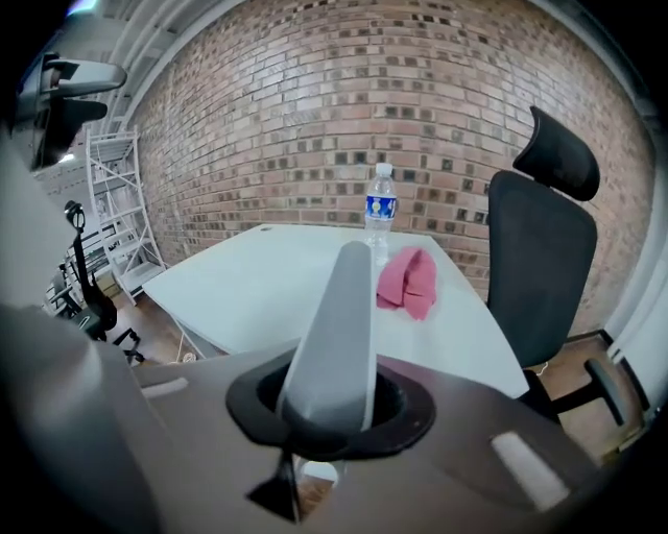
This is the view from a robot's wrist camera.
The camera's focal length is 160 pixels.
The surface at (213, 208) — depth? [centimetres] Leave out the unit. 79.8
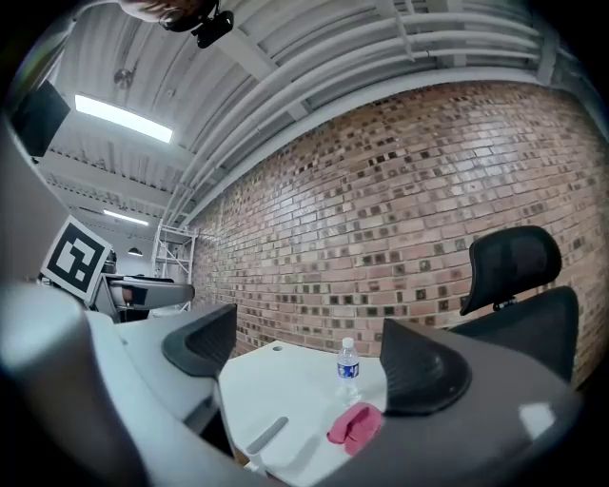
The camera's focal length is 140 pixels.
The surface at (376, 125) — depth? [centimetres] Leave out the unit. 72.1
